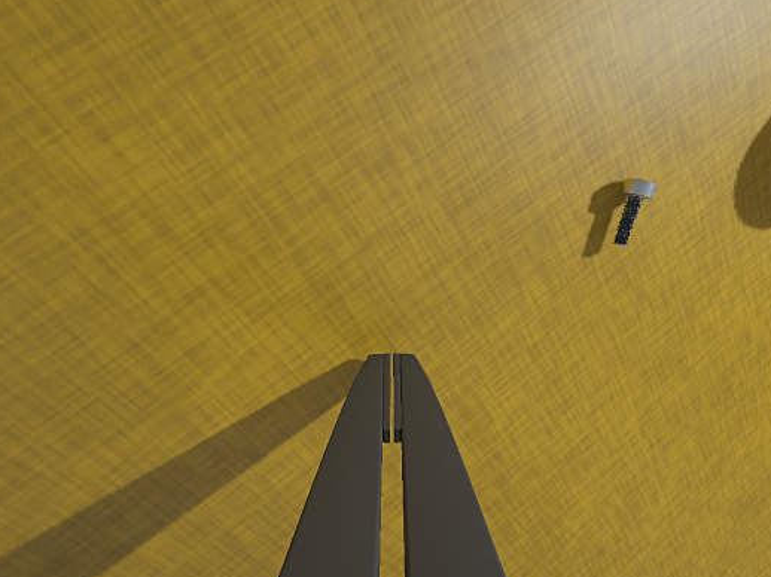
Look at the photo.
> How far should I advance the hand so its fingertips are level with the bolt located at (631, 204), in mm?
~40mm
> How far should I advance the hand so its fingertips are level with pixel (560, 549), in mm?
~8mm
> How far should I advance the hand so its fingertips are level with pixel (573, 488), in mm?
~17mm
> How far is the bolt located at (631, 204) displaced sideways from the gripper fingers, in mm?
89mm to the right
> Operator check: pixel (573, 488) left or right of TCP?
right
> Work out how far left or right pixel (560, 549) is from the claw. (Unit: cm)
8.1cm to the right
